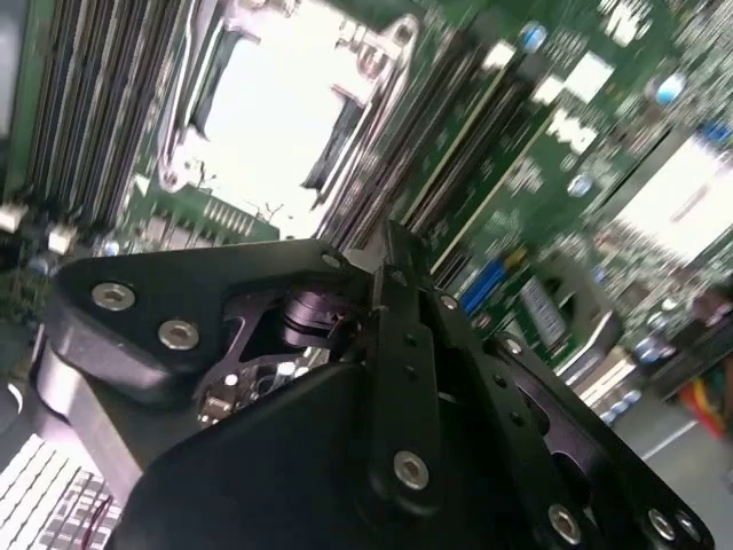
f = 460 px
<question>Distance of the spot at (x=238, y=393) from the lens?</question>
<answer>~0.245 m.</answer>
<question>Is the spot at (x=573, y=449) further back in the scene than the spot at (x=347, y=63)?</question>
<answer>Nope.</answer>
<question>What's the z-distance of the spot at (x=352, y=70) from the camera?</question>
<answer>~0.161 m.</answer>
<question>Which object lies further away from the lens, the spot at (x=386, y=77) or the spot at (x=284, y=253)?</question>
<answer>The spot at (x=386, y=77).</answer>
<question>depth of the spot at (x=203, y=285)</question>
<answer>~0.086 m.</answer>
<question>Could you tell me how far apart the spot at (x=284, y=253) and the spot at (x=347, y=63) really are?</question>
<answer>~0.085 m.</answer>
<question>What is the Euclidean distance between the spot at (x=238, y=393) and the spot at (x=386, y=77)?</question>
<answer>~0.176 m.</answer>
